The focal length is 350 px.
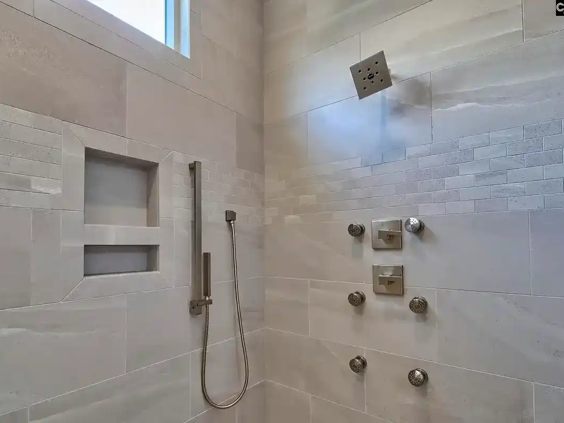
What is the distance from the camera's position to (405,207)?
1493 mm

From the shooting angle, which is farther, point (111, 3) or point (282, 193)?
point (282, 193)

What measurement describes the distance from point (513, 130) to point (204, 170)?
1.23m

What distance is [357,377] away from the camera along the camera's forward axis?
161 cm

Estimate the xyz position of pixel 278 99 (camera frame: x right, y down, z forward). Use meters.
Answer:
(-0.02, -0.62, 1.95)

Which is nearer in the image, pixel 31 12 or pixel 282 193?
pixel 31 12

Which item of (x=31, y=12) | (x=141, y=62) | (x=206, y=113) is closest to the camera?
(x=31, y=12)

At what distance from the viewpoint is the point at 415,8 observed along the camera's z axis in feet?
4.95

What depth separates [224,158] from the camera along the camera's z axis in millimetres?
1747

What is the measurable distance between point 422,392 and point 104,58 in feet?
5.75

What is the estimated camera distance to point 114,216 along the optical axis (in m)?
1.31

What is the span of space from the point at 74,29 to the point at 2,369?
1074 mm

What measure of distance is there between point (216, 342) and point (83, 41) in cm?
133

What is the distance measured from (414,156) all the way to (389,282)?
535mm

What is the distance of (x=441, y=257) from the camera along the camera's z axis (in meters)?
1.40

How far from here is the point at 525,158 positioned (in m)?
1.25

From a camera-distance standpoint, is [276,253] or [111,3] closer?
[111,3]

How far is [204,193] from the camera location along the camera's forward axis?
162 cm

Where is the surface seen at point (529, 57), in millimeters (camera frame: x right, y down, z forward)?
(858, -534, 1261)

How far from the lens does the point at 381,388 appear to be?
5.02 ft

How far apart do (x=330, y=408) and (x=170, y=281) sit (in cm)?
97

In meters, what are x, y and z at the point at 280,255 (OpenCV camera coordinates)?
(-0.01, 0.23, 1.89)

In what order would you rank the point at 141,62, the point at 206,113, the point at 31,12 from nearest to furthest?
1. the point at 31,12
2. the point at 141,62
3. the point at 206,113
